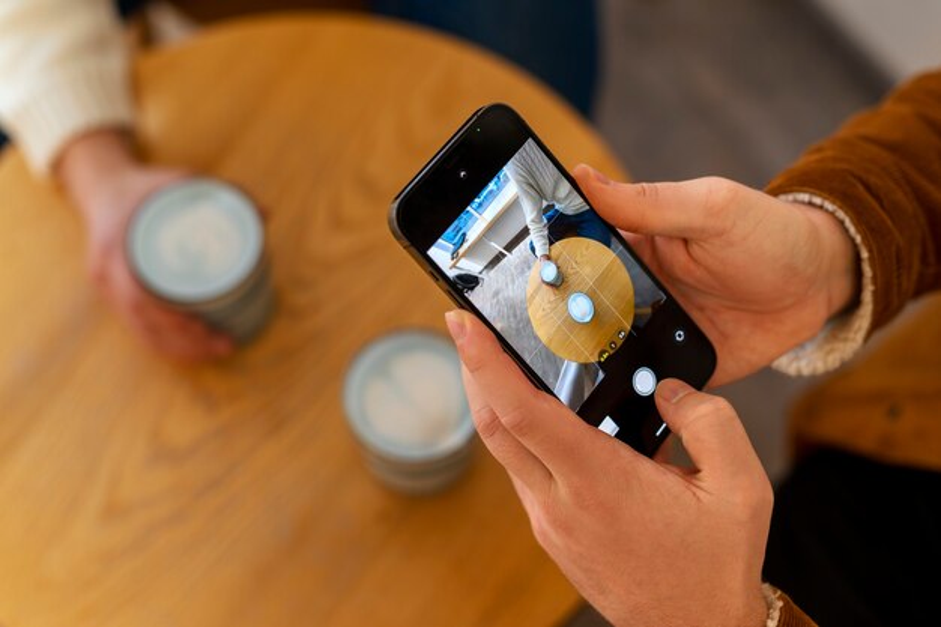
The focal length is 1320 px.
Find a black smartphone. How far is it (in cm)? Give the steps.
Position in the image: (549, 275)
Endpoints: (438, 152), (666, 435)
Size in pixels = sqrt((666 - 438)**2 + (435 - 152)**2) = 363 px
Actual size ~ 13.8 cm
Depth = focal length * actual size / size in pixels = 1320 * 13.8 / 363 = 50.2 cm
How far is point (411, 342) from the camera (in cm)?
58.1
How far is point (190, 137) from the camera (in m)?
0.677
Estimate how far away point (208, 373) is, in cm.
62.7
